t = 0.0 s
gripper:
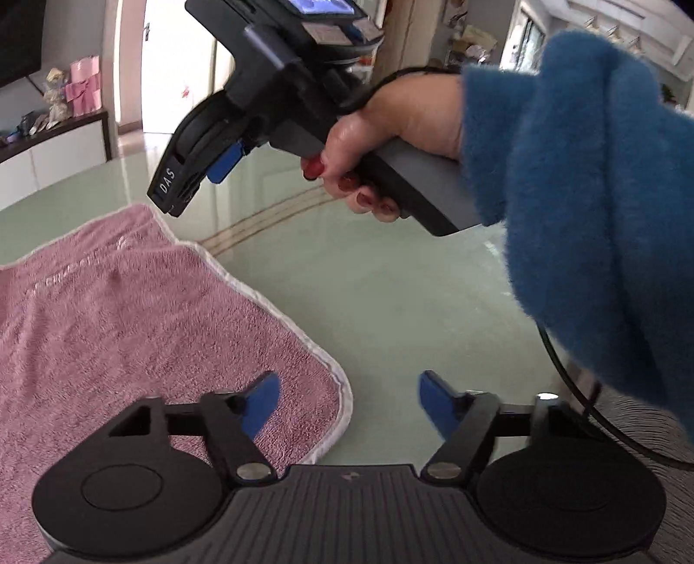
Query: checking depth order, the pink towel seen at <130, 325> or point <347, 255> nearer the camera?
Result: The pink towel seen at <130, 325>
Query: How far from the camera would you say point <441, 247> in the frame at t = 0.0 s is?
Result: 0.293m
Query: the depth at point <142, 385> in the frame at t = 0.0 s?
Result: 0.144m
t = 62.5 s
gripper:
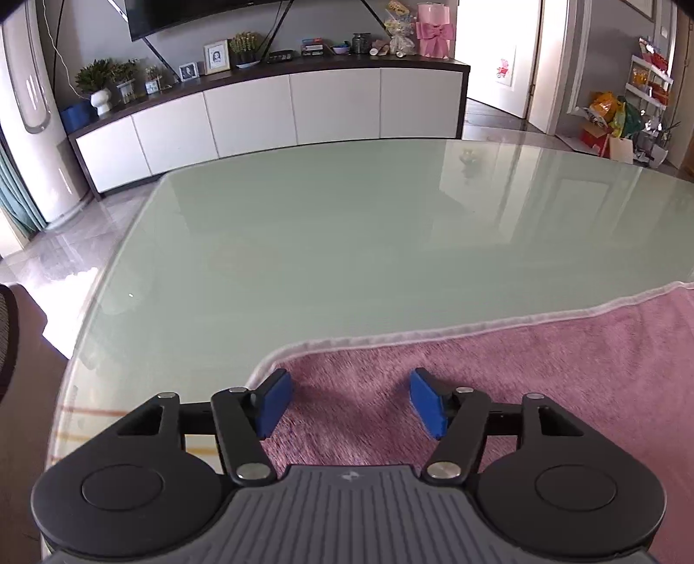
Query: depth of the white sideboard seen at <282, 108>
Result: 1.180m
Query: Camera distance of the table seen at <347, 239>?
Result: 0.251m
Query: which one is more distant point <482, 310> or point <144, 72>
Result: Point <144, 72>
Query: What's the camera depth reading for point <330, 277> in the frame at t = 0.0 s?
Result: 0.234m
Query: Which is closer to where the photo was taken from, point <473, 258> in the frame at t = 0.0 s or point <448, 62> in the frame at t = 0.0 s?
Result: Point <473, 258> in the frame at t = 0.0 s
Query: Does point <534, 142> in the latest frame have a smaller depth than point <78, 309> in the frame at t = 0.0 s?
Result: No
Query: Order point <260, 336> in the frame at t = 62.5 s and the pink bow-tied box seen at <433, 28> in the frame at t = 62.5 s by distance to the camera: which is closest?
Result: Point <260, 336> in the frame at t = 62.5 s
